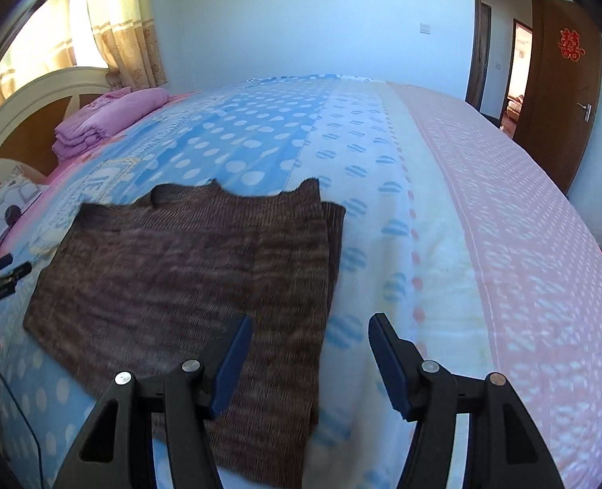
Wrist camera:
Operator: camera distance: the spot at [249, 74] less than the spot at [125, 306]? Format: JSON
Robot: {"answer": false}
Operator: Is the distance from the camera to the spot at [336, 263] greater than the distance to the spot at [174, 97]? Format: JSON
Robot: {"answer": false}
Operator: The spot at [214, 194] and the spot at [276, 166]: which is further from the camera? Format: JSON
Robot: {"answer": "spot at [276, 166]"}
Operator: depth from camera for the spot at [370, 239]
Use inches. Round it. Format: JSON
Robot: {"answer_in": 9}
